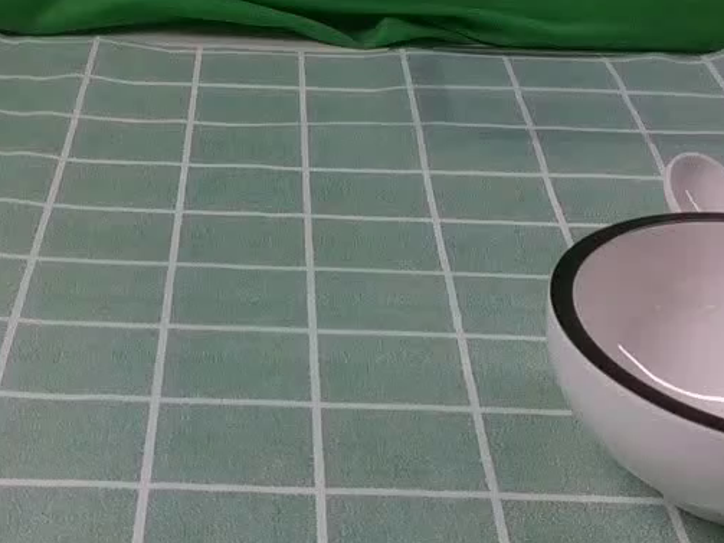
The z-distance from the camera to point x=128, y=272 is 43.2cm.
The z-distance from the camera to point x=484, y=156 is 53.0cm.
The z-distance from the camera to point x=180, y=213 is 46.9cm.
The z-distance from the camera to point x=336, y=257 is 45.3cm.
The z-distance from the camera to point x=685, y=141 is 55.2cm.
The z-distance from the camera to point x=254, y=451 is 35.9cm.
